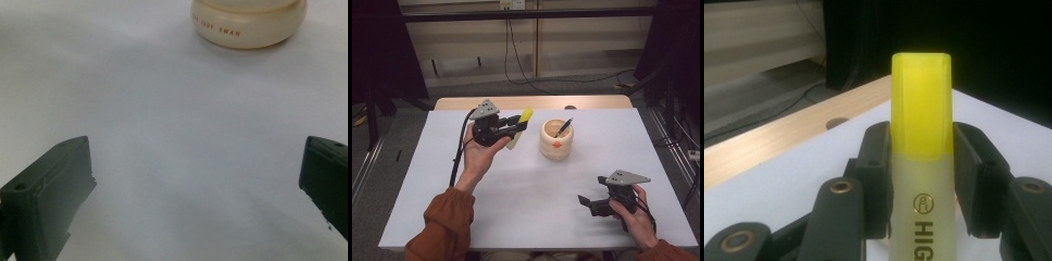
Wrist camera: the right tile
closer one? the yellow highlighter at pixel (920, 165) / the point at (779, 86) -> The yellow highlighter at pixel (920, 165)
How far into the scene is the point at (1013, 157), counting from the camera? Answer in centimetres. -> Around 39.3 cm
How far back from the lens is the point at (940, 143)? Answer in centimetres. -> Around 9.1 cm
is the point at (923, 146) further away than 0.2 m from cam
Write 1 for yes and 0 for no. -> 0
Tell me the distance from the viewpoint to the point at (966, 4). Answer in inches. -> Around 31.9 in
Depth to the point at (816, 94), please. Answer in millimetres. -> Around 1795 mm
